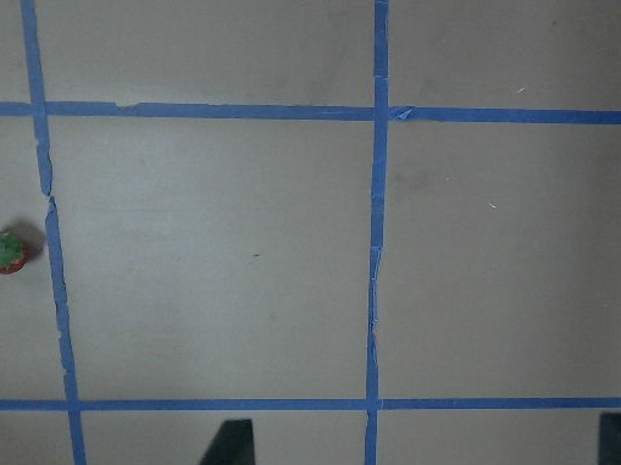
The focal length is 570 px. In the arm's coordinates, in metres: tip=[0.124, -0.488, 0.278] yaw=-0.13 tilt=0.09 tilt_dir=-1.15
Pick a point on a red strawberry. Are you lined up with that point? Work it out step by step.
Red strawberry: pixel (7, 253)
Where the gripper would land: (381, 235)
Error right in the picture ~ -0.264 m
Error up in the picture ~ 0.002 m
Picture right, in the arm's axes = (cos(yaw), sin(yaw)) = (cos(-0.13), sin(-0.13)) = (0.992, -0.130)
Picture up, in the arm's axes = (-sin(yaw), cos(yaw)) = (0.130, 0.992)
Move = error right * picture right + error up * picture up = -0.264 * (0.992, -0.130) + 0.002 * (0.130, 0.992) = (-0.262, 0.036) m
New position = tip + move = (0.124, -0.488) + (-0.262, 0.036) = (-0.138, -0.452) m
Distance to move = sqrt((-0.262)**2 + 0.036**2) = 0.264 m
Lined up (within 0.02 m)? 0.264 >= 0.02, so no
